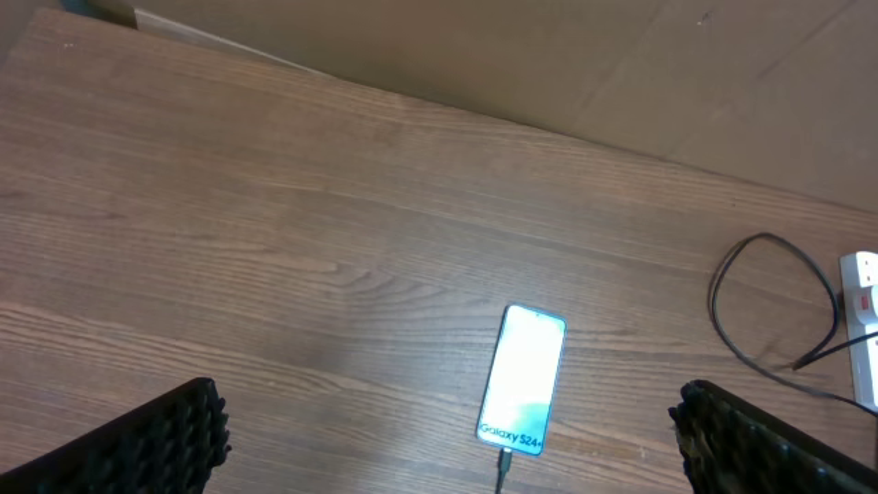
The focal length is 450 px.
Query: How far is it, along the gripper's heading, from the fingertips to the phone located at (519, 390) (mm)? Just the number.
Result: 312
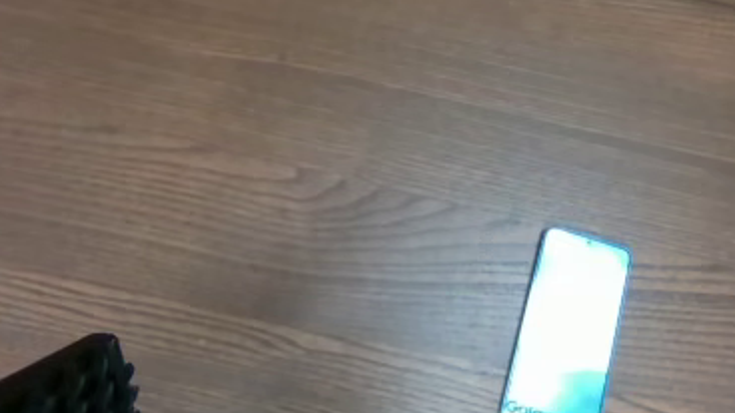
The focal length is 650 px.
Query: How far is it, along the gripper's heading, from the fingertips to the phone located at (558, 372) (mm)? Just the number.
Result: 301
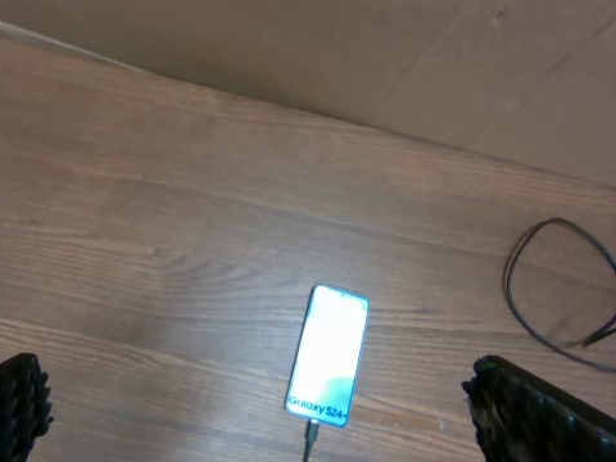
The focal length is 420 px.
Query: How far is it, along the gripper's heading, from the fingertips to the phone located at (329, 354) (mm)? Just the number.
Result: 321
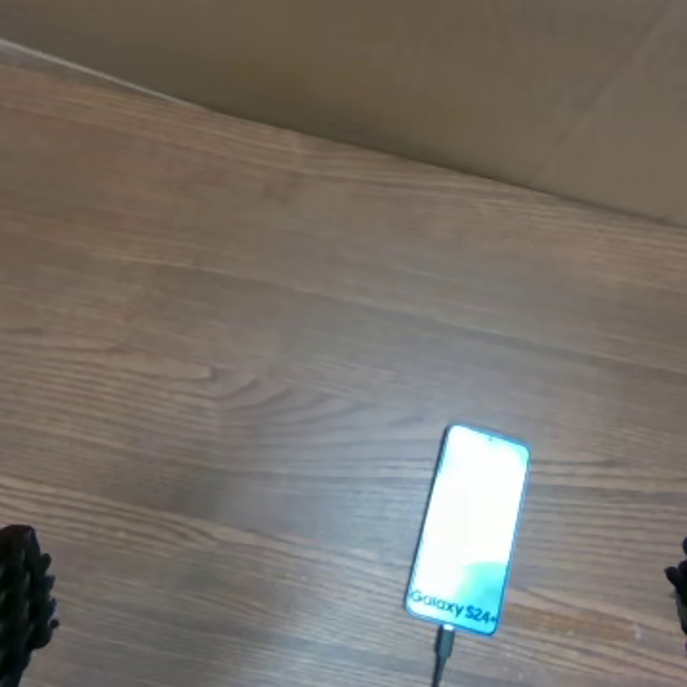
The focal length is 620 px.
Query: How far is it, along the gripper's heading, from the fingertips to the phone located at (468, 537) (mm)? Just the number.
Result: 315
